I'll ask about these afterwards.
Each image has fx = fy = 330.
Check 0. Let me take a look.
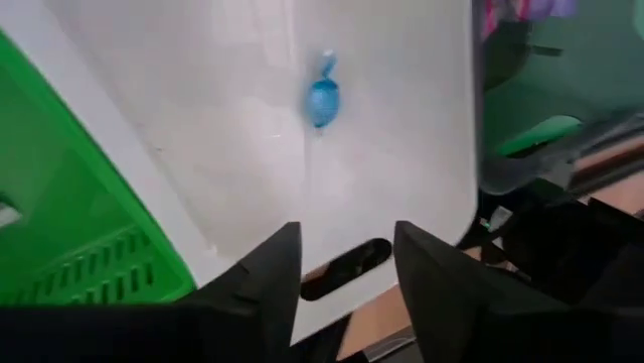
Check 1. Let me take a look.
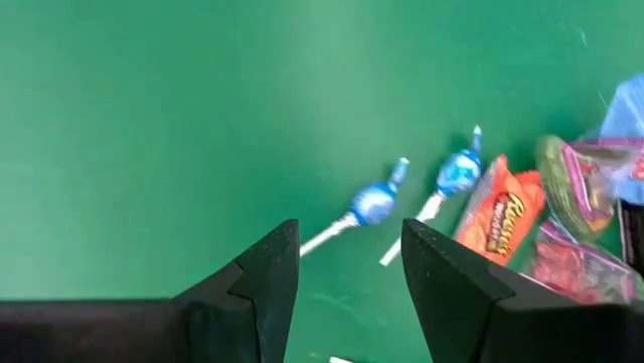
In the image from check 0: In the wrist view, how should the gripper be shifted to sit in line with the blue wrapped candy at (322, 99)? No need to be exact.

Left 1 centimeter and up 3 centimeters

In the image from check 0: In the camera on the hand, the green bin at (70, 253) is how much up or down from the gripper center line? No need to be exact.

Down 4 centimeters

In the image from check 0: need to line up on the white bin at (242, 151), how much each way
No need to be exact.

Left 5 centimeters and up 1 centimeter

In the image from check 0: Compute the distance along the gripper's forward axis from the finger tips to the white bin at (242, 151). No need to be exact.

8 centimeters

